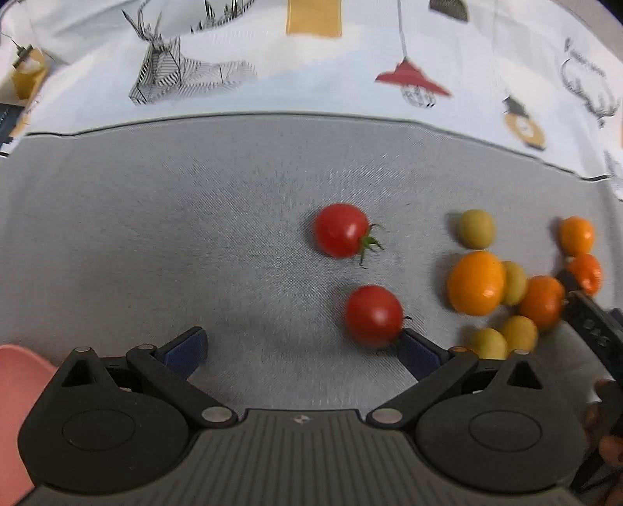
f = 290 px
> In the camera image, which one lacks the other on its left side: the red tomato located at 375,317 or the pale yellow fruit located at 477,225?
the red tomato
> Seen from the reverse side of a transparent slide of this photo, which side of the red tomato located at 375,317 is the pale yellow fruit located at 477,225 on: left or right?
left
